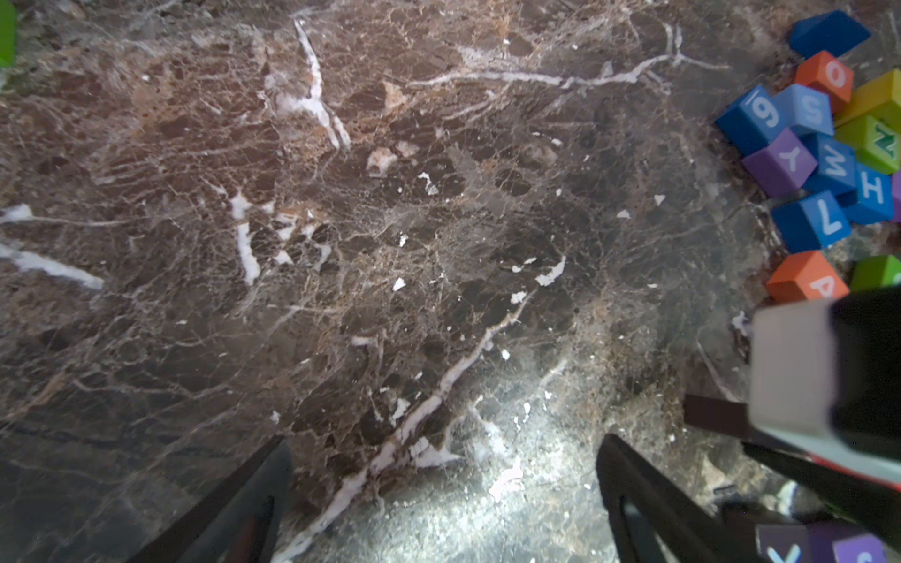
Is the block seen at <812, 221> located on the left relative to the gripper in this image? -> no
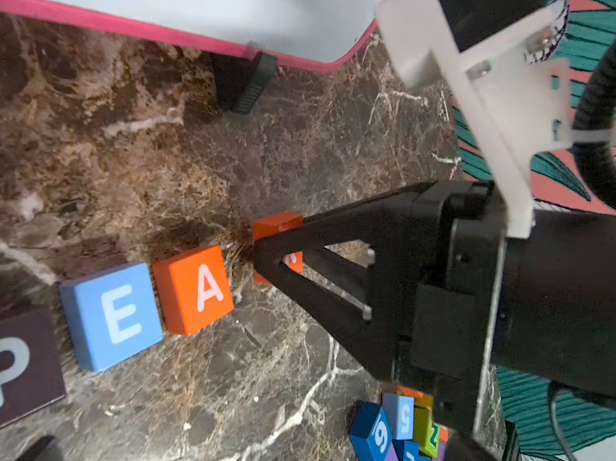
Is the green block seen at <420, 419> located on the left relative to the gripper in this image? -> no
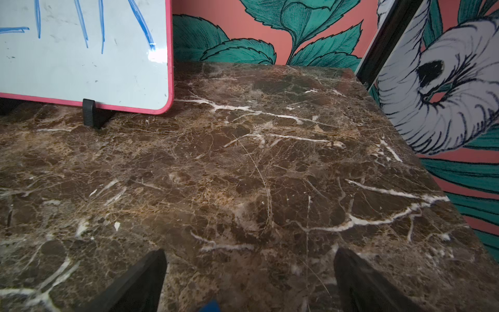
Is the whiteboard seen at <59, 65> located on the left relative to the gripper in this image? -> yes
